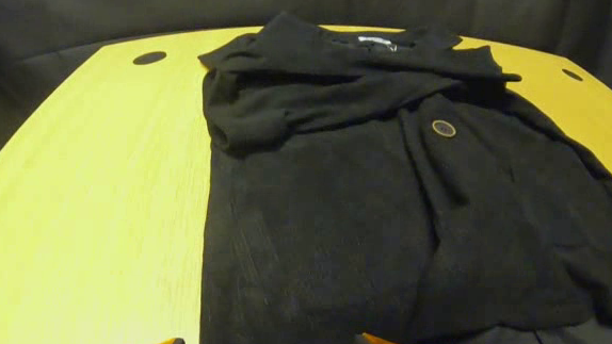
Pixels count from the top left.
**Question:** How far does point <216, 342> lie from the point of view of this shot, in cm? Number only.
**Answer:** 14.2

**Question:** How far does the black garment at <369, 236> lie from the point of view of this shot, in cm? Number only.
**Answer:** 18.8

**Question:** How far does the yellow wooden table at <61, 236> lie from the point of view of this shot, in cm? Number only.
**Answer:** 18.6

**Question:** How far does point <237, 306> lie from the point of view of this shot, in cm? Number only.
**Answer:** 15.7

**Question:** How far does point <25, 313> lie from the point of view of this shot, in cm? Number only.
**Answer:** 13.7

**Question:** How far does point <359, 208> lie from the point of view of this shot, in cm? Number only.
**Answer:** 20.5

